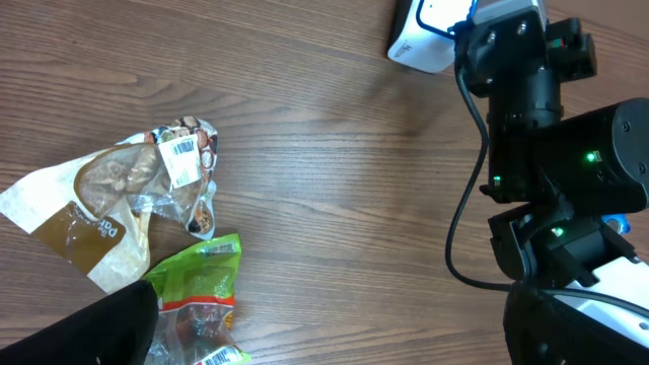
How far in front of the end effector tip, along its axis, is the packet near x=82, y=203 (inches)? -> 8.7 inches.
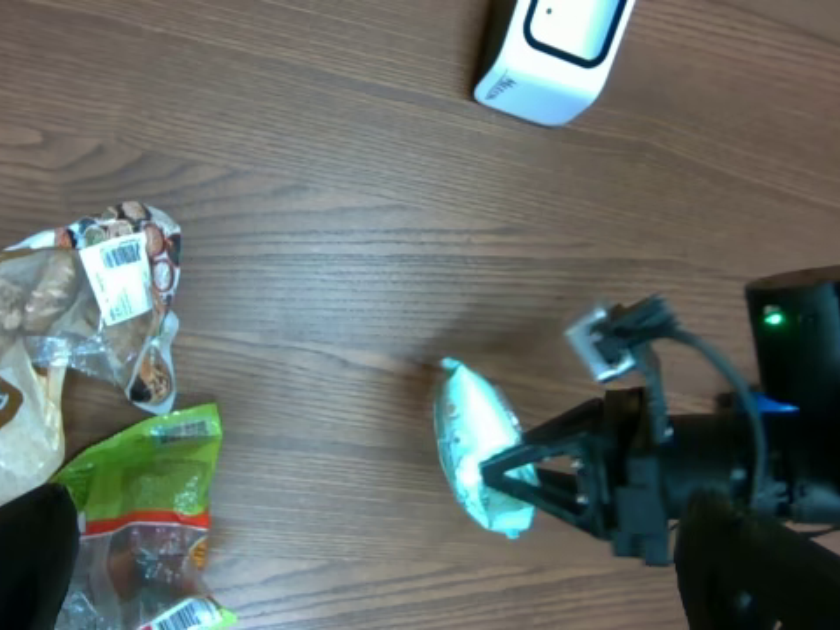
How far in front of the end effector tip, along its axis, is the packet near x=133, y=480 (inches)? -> 8.4 inches.
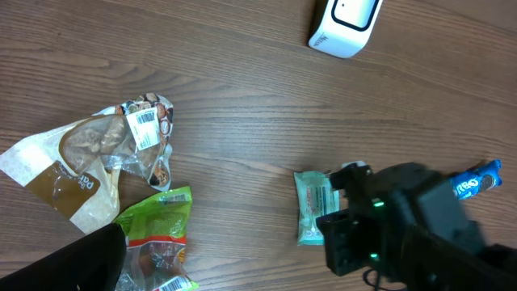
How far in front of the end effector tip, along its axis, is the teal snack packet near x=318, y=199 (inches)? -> 11.7 inches.
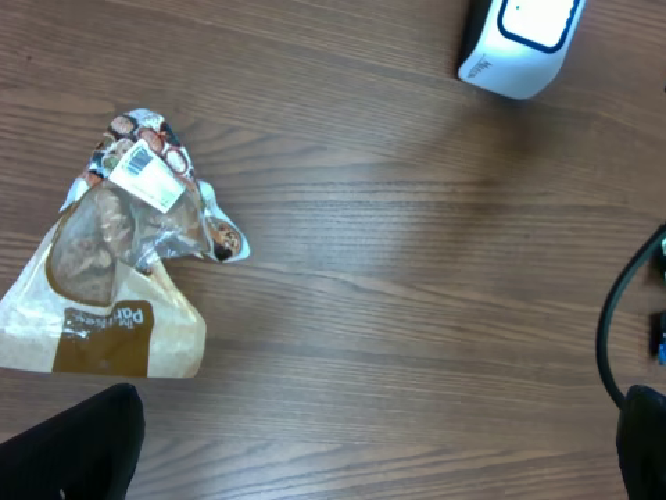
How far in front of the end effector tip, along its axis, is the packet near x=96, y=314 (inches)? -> 8.6 inches.
